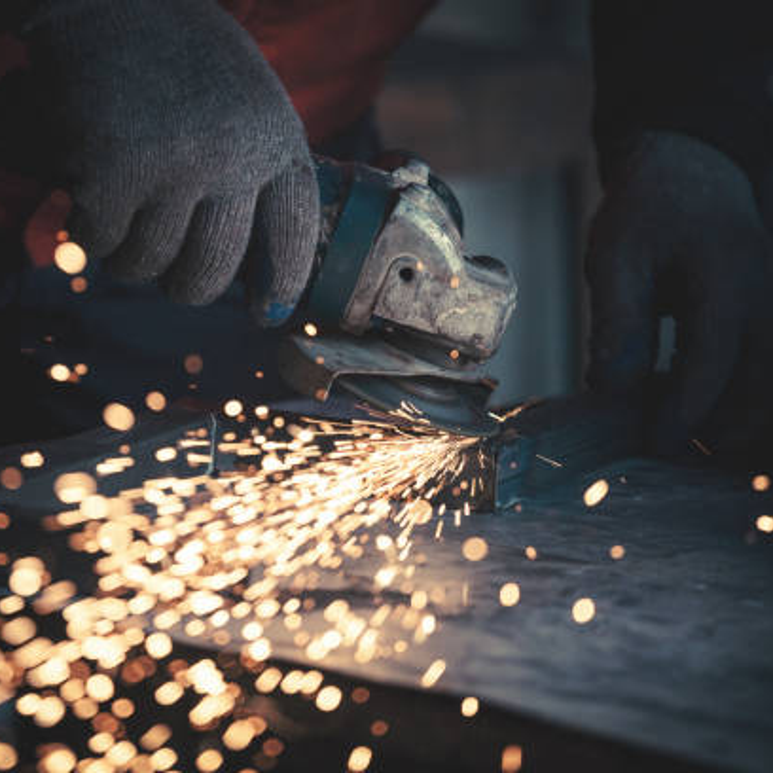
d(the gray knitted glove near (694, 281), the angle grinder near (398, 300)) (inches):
9.3
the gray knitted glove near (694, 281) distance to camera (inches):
27.3
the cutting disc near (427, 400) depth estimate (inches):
22.6
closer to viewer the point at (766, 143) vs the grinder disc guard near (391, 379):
grinder disc guard near (391, 379)
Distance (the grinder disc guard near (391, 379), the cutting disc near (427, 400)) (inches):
0.8
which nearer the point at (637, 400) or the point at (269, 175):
point at (269, 175)
